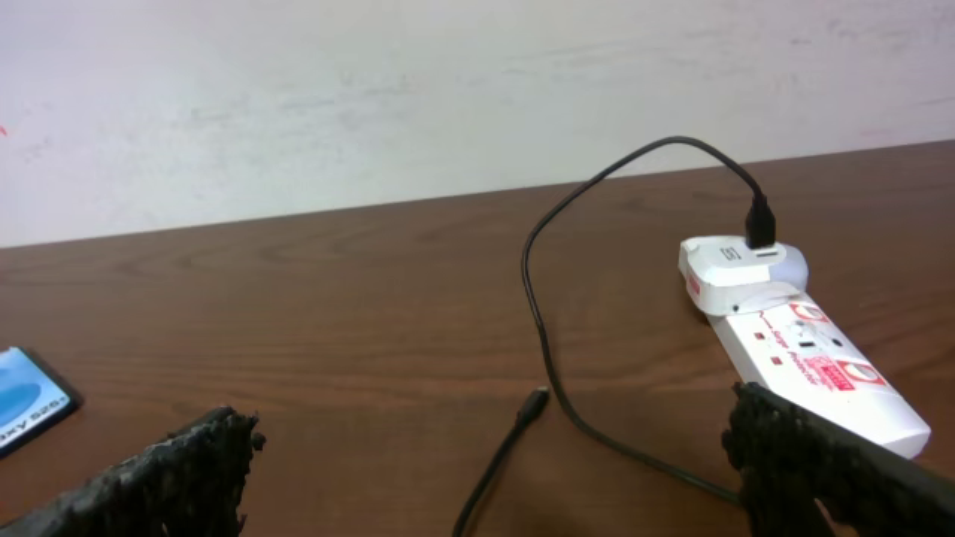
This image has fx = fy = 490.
**If the phone located at (41, 400) is nudged a bit to the right in the camera view, does the horizontal gap between it and the white adapter located at (794, 355) shrink?**
yes

**Which way does the white adapter located at (794, 355) slide in the picture if it's pulled toward the phone located at (41, 400), left or right?**
left

